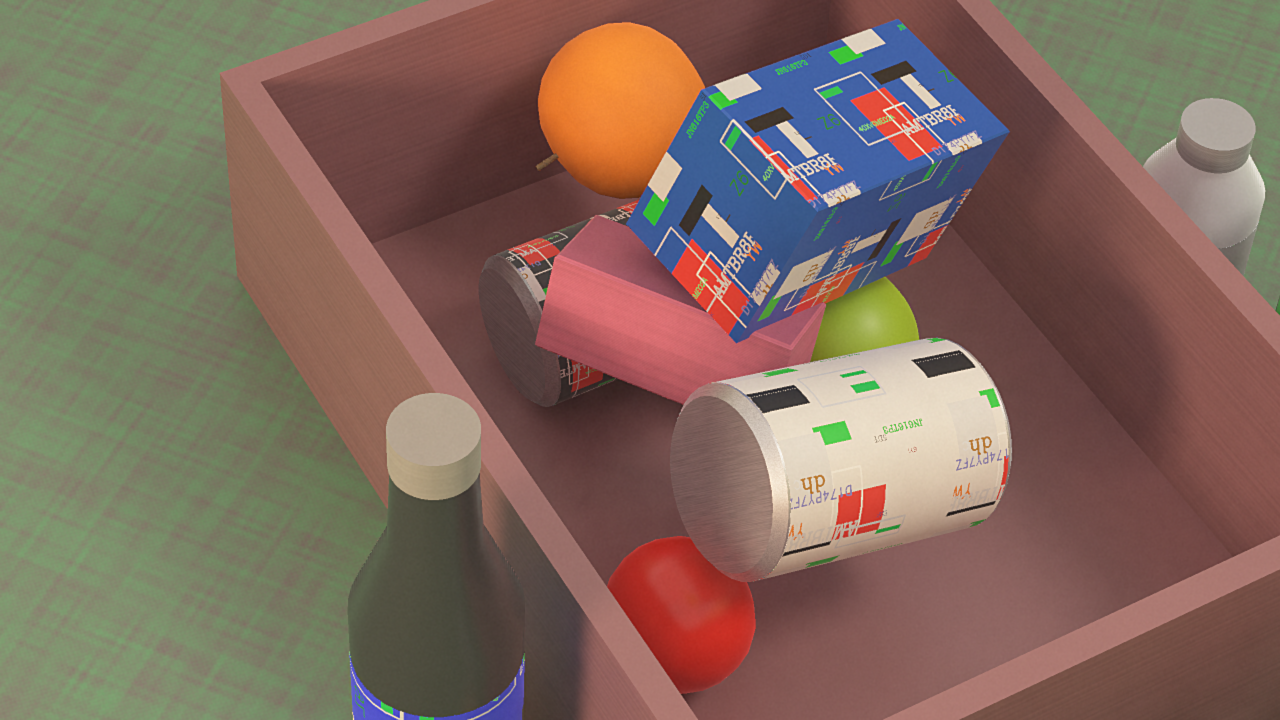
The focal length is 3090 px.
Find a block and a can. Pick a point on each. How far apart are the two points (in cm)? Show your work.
Block: pixel (652, 320), depth ~ 117.8 cm
Can: pixel (839, 457), depth ~ 111.1 cm
Offset in the image plane ~ 8.4 cm
Depth offset = 117.8 - 111.1 = 6.7 cm
Total distance = sqrt(offset in the image plane**2 + depth offset**2) = sqrt(8.4**2 + 6.7**2) = 10.7 cm
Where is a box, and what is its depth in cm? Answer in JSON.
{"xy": [814, 177], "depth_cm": 112.4}
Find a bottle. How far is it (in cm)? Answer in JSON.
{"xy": [436, 583], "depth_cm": 100.6}
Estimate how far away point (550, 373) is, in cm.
124.1
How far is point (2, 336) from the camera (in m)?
1.30
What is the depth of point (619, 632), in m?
1.06
